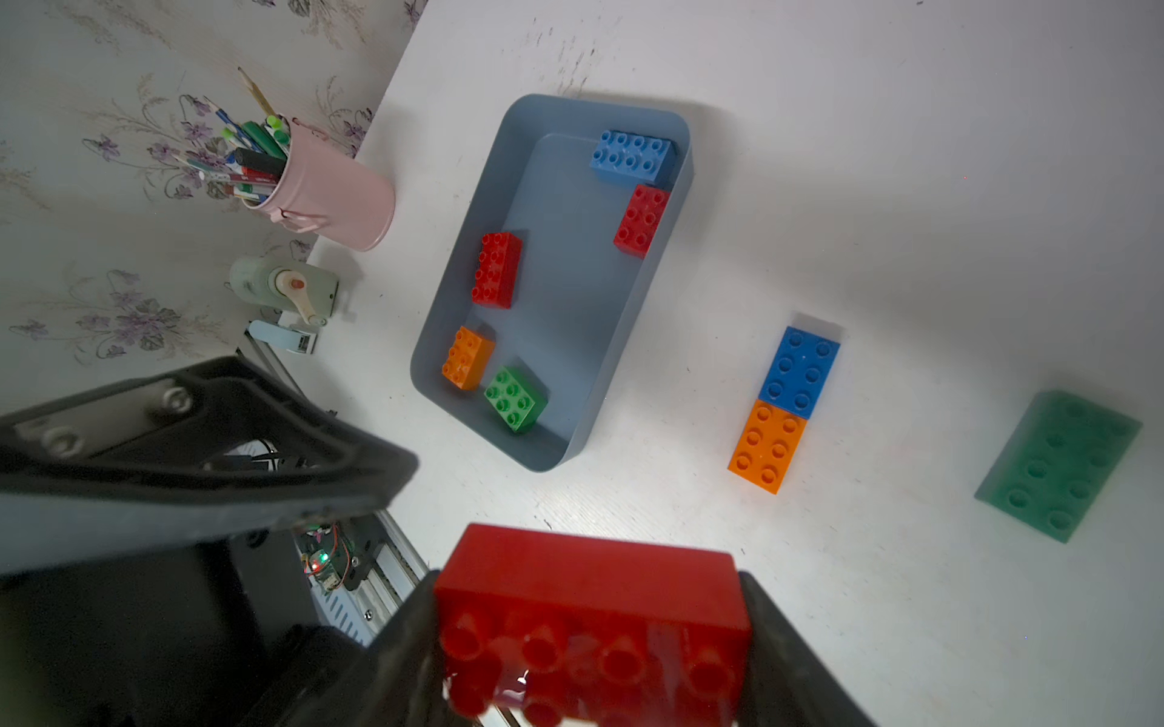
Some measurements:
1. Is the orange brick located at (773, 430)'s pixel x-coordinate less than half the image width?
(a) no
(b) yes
(a)
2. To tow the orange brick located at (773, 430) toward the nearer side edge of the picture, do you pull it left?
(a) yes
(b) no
(b)
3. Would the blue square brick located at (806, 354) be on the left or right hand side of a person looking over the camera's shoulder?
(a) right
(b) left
(a)
